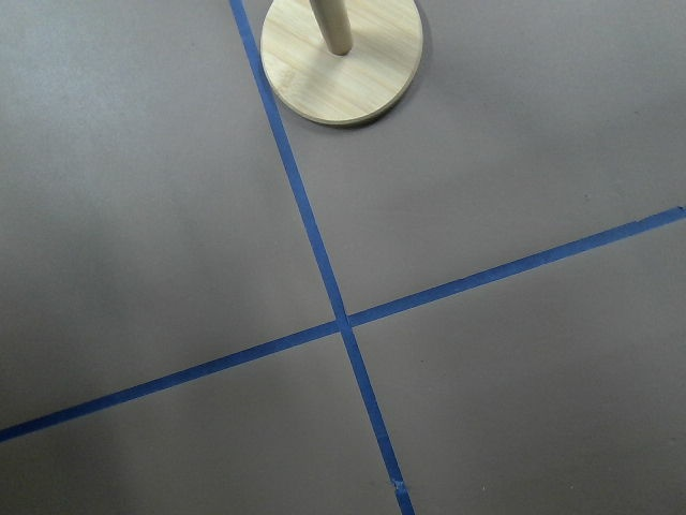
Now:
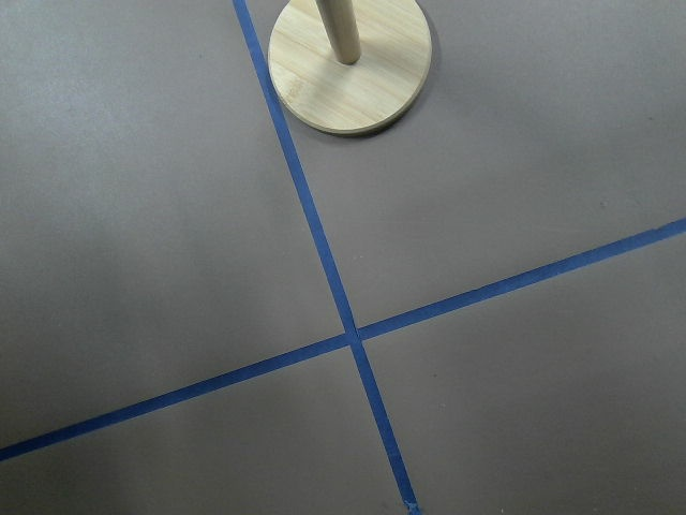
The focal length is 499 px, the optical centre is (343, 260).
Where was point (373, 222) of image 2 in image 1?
[364, 212]
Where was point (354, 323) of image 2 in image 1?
[344, 310]
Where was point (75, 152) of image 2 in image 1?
[69, 140]
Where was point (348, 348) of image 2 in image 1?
[339, 334]
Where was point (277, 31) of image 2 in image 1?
[269, 20]
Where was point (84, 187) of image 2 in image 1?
[79, 174]
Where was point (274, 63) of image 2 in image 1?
[267, 53]
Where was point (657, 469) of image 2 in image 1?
[632, 450]
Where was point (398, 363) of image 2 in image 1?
[386, 349]
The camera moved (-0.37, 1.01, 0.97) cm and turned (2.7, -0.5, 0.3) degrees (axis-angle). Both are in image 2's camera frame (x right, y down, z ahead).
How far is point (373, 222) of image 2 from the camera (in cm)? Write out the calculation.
Match in image 1: (364, 212)
Lens distortion: small
With the camera's turn undone = (364, 212) rotated by (-2.7, 0.5, -0.3) degrees = (368, 236)
Disparity in y = 236 − 222 = 14 px
Pixels from centre = 236 − 260 = -24 px
Depth = (focal length × move down − pixels from centre × move ahead) / disparity = (499 × 1.01 − (-24) × 0.97) / 14 = (503.99 − (-23.28)) / 14 = 527.27 / 14 = 37.7 cm
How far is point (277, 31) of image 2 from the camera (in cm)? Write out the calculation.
Match in image 1: (269, 20)
Lens distortion: small
With the camera's turn undone = (269, 20) rotated by (-2.7, 0.5, -0.3) degrees = (274, 49)
Disparity in y = 49 − 31 = 18 px
Pixels from centre = 49 − 260 = -211 px
Depth = (focal length × move down − pixels from centre × move ahead) / disparity = (499 × 1.01 − (-211) × 0.97) / 18 = (503.99 − (-204.67)) / 18 = 708.66 / 18 = 39.4 cm
